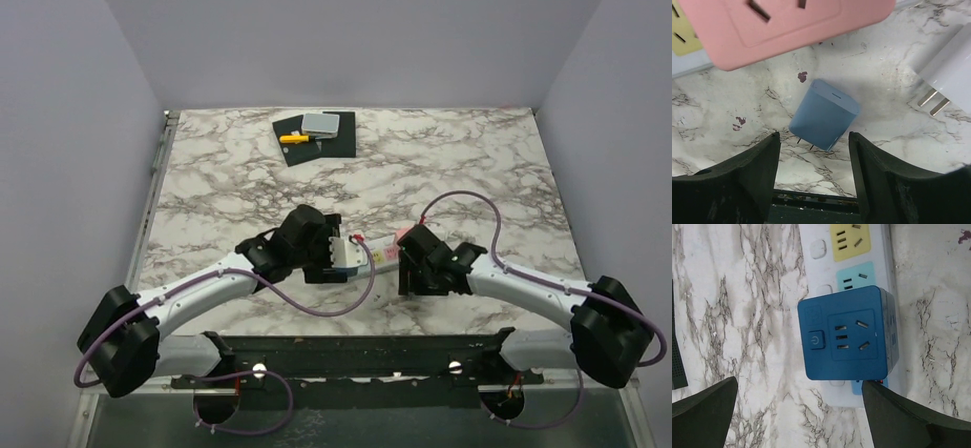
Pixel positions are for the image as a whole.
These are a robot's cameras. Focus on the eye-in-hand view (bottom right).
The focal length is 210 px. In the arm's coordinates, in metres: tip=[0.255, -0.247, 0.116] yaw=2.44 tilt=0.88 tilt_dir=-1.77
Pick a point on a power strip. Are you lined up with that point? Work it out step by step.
Power strip: at (818, 275)
Spot straight below the gripper: (806, 379)
Error right in the picture ~ -0.019 m, ignoring height (the point only appears right of the landing spot because of the viewpoint)
Error up in the picture ~ 0.089 m
Picture right, in the arm's axes = (cos(yaw), sin(yaw)) = (cos(2.44), sin(2.44)) = (-0.764, 0.645)
Picture up, in the arm's axes = (-sin(yaw), cos(yaw)) = (-0.645, -0.764)
Move = error right * picture right + error up * picture up = -0.019 * (-0.764, 0.645) + 0.089 * (-0.645, -0.764) = (-0.043, -0.080) m
Target = tip + move = (0.255, -0.247) + (-0.043, -0.080) = (0.212, -0.327) m
Length of the move = sqrt((-0.043)**2 + (-0.080)**2) = 0.091 m
Lined up (within 0.02 m)? 0.091 >= 0.02, so no
